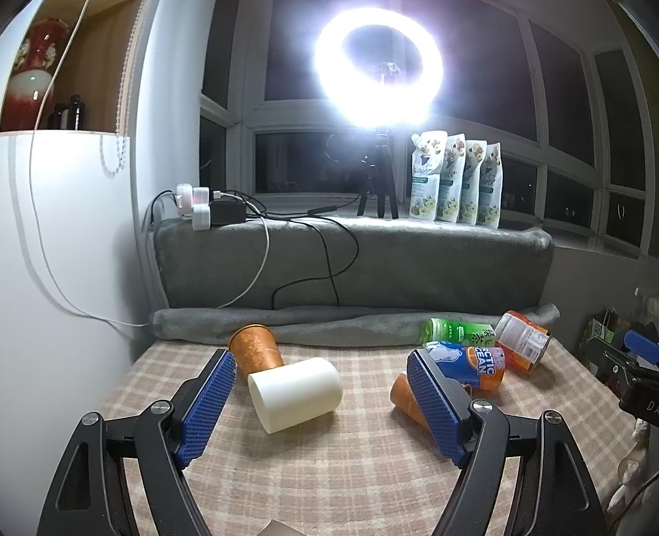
1. The spot at pixel [170, 189] is further than the spot at pixel [303, 427] by how much in cm?
The spot at pixel [170, 189] is 26.2 centimeters farther back.
2. What's the depth of the checked tablecloth at [327, 471] in this frame in cm?
That's 22.0 centimeters.
3. What is the distance between the camera and the orange cup at [257, 346] in cm?
That's 33.7 centimeters.
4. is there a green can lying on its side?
yes, there is
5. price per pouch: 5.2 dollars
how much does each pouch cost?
5.2 dollars
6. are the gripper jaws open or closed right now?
they're open
7. Estimate the distance between the camera and the spot at pixel [282, 284]. Report lengths in cm.
Roughly 46.5 centimeters.
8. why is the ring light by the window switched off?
it's actually switched on and shining brightly.
